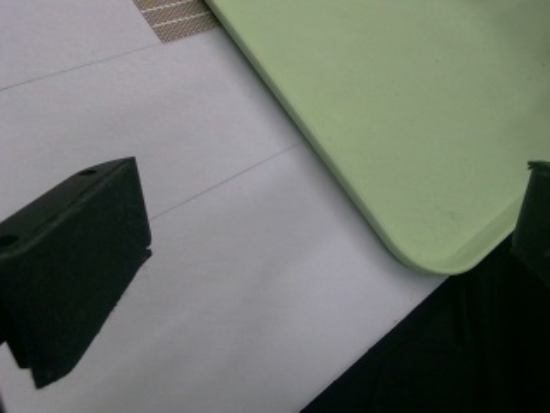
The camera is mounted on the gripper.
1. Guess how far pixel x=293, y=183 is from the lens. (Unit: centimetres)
20 cm
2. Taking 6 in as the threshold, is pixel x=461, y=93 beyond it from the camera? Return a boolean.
true
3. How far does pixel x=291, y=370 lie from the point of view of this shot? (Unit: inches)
6 in
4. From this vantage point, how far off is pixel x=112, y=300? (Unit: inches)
3 in
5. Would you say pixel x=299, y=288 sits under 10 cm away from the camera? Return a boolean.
false
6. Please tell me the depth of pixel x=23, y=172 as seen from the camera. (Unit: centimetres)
17 cm
